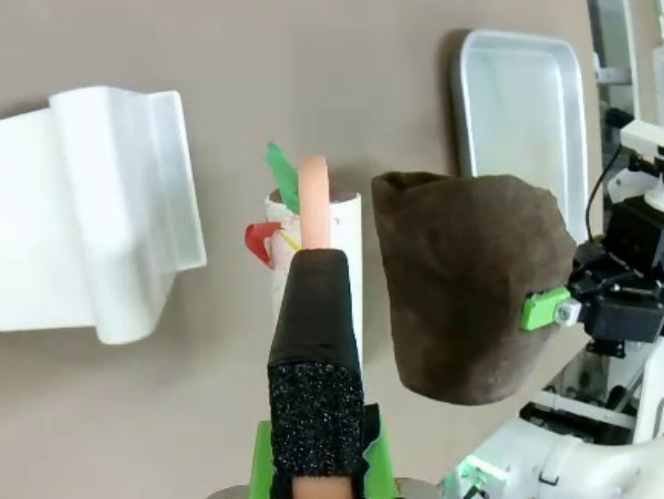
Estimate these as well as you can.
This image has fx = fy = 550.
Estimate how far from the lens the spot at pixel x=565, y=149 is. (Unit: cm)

70.5

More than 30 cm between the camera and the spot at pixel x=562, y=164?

yes

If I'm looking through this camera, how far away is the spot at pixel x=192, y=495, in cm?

35.9

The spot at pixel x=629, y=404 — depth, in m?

1.947

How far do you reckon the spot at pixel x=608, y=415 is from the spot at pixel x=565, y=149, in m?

1.617

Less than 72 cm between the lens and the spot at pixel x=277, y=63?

yes

